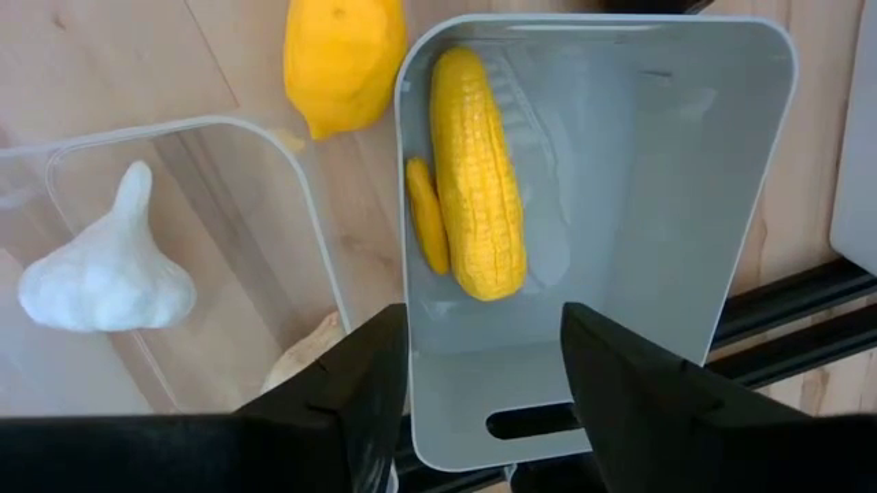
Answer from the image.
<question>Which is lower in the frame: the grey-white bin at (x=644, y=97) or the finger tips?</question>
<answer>the finger tips</answer>
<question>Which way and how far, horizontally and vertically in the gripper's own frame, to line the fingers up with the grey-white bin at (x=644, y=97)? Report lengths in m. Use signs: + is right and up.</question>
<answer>0.088, 0.050</answer>
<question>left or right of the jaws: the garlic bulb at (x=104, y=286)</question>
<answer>left</answer>
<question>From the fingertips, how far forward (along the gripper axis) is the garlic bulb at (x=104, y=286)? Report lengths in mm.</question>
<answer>59</answer>
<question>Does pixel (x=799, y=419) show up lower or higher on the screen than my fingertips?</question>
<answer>lower</answer>
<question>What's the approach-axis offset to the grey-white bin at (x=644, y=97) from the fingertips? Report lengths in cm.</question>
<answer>13.3</answer>
